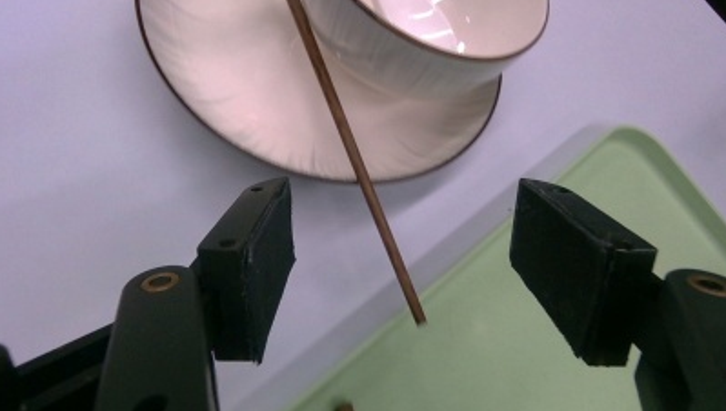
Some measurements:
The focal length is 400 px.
Tell me the distance from the camera to the point at (x=464, y=395). Report lengths in millimetres. Format: JSON
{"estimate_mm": 181}
Does the point at (x=50, y=115) appear deeper in the image than the point at (x=231, y=320)? Format: JSON
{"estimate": true}
i need the depth for the point at (x=601, y=231)
Report lengths in millimetres. Format: JSON
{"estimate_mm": 74}
What's the distance to the point at (x=332, y=28) from the camera position (millimetres)? Format: JSON
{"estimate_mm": 157}
Estimate the distance from the camera to the chopstick at (x=353, y=153). Report lengths in millimetres. Format: JSON
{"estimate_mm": 167}
distance from camera to the point at (x=352, y=182) (millimetres)? Format: JSON
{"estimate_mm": 165}
How far into the scene is the point at (x=33, y=168), counting from the camera (millimetres)? Format: JSON
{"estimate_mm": 160}
